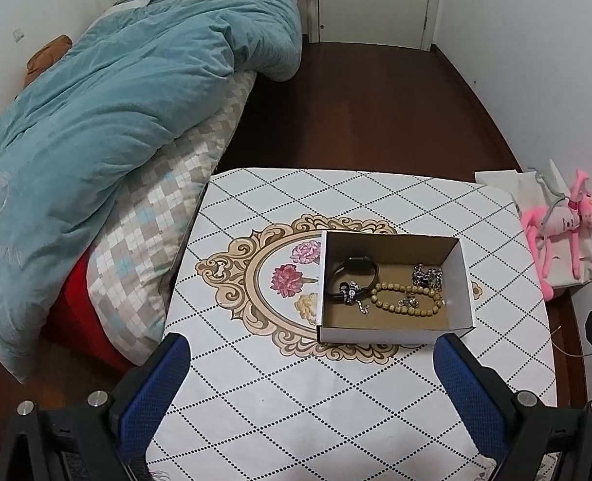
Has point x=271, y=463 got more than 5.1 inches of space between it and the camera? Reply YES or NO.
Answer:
YES
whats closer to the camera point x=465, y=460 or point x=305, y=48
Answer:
Point x=465, y=460
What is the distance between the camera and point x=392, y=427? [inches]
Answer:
Roughly 11.4 inches
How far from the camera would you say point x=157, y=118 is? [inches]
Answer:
Roughly 17.5 inches
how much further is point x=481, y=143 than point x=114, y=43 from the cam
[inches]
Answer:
Roughly 18.4 inches
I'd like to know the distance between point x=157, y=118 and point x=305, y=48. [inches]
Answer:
Roughly 74.1 inches
